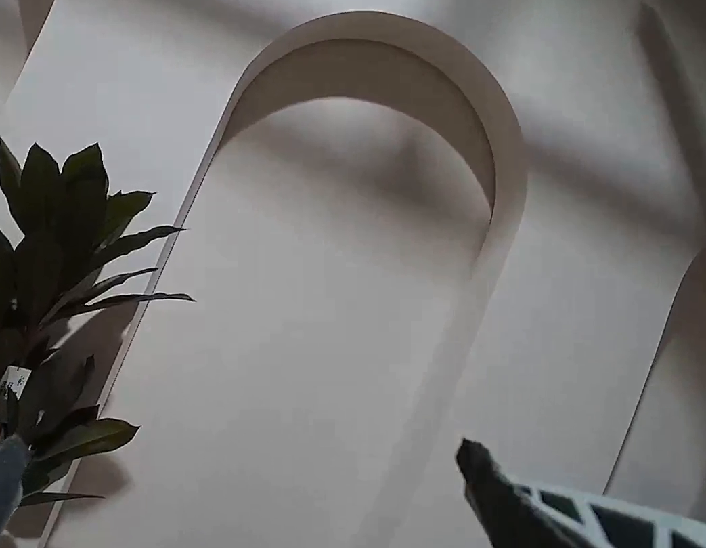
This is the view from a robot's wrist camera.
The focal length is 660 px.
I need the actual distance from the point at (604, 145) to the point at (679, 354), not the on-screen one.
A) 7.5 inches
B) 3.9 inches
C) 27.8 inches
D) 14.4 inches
C) 27.8 inches
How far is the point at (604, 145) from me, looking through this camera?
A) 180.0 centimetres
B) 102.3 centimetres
A) 180.0 centimetres
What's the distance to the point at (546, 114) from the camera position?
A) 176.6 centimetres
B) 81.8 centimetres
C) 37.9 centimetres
A) 176.6 centimetres
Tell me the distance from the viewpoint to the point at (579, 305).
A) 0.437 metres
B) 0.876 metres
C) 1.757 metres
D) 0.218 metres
C) 1.757 metres
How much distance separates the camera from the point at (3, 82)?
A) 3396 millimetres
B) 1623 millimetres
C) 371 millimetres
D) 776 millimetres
B) 1623 millimetres
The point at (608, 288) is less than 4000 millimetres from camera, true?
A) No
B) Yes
B) Yes
